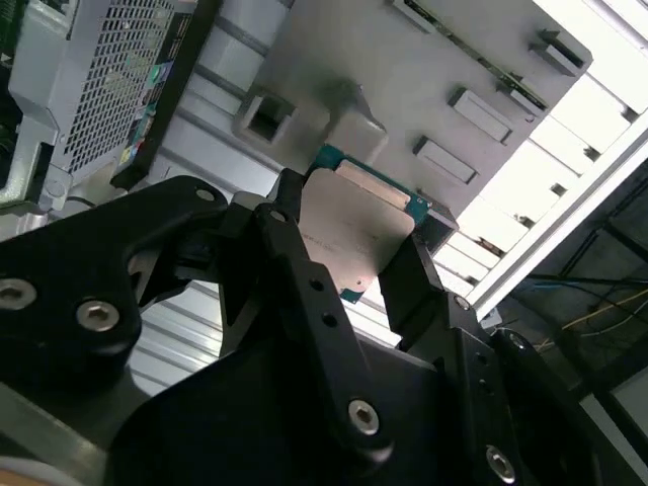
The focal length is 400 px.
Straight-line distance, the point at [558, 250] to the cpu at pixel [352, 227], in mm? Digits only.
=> 1400
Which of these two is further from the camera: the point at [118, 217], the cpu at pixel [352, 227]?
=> cpu at pixel [352, 227]
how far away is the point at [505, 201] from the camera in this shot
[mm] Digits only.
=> 374
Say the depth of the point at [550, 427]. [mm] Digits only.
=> 91
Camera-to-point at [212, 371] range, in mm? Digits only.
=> 66
